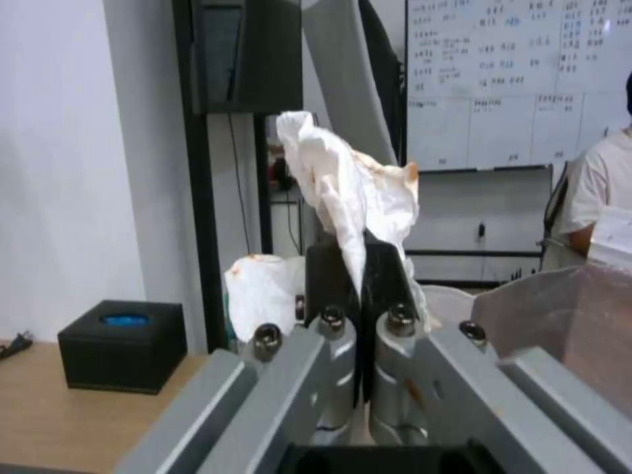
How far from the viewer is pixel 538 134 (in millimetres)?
2455

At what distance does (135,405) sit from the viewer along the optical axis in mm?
614

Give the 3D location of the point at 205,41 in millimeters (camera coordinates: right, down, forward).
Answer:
(-250, -332, 721)

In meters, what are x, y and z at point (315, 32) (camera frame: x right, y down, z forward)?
(-0.005, -0.740, 1.536)

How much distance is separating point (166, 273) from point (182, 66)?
37.9 centimetres

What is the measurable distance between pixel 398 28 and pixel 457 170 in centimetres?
93.4

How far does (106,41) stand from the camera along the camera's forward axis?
2.038 ft

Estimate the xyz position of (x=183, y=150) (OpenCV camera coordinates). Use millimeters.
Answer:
(-356, -175, 858)

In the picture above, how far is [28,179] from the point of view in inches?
27.96

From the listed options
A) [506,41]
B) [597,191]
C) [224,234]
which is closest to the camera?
[224,234]

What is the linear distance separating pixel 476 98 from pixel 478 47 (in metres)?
0.273

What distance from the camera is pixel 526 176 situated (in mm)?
2624

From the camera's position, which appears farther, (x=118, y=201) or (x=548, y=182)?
(x=548, y=182)

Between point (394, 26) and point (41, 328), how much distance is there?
2478 mm

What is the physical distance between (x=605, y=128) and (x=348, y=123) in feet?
7.143

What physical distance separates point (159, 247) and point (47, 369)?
1.008ft

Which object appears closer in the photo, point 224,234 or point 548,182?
point 224,234

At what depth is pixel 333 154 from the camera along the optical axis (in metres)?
0.122

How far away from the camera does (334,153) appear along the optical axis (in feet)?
0.399

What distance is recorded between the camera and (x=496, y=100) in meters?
2.430

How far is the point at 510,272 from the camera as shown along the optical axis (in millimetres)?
2779

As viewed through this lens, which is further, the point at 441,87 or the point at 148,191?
the point at 441,87

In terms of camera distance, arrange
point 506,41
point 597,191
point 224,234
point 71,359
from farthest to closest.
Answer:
point 506,41 → point 597,191 → point 224,234 → point 71,359
